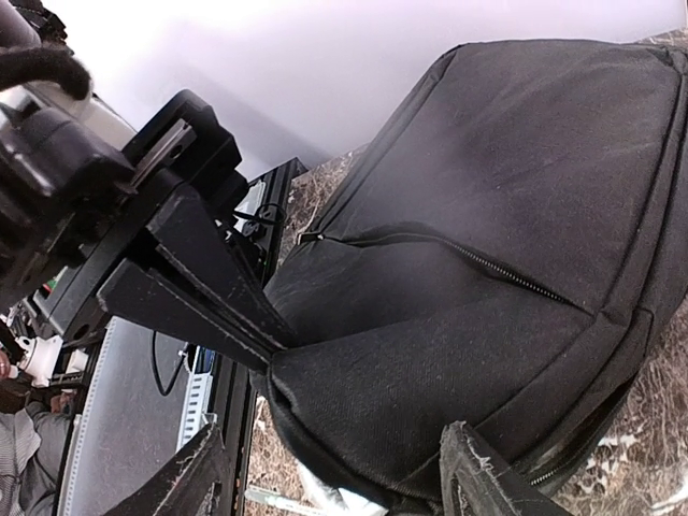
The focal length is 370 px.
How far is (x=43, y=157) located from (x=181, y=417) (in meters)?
0.460

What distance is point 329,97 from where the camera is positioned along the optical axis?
511 millimetres

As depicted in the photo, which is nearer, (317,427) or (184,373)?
(317,427)

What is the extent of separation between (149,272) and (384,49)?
0.459 metres

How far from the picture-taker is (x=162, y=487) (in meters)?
0.060

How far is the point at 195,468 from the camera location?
0.072m

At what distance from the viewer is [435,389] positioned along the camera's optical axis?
0.107 meters

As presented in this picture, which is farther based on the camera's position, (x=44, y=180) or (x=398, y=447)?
(x=398, y=447)

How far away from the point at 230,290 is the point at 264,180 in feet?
1.741

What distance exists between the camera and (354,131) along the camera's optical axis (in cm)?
55.2

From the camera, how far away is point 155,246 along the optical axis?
0.118 m

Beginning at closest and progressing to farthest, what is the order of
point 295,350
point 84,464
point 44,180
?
point 44,180, point 295,350, point 84,464

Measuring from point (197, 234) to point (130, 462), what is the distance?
1.633ft

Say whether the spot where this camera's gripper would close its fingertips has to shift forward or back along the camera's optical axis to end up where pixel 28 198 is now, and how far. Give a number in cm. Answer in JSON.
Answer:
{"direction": "back", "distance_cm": 5.8}

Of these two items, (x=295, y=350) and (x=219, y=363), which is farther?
(x=219, y=363)

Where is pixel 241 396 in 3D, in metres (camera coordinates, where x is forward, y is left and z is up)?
(0.381, 0.103, -0.152)

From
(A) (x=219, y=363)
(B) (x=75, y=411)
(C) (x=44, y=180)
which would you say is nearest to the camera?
(C) (x=44, y=180)

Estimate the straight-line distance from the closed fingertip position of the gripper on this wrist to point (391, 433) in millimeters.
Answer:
18

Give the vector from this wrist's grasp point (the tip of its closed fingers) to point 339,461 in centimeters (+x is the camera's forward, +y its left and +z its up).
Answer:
(0.7, -0.1, -1.0)

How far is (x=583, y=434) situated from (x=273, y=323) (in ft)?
0.533

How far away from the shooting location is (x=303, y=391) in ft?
0.362

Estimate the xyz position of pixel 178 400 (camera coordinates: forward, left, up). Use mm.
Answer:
(431, 204, -186)

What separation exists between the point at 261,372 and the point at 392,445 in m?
0.052

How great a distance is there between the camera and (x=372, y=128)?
543 mm

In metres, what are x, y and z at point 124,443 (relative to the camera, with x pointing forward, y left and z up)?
(0.451, 0.320, -0.281)

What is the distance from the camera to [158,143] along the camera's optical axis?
4.48 inches

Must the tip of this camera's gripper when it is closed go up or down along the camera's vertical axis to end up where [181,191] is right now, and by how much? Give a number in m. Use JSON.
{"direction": "up", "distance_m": 0.073}
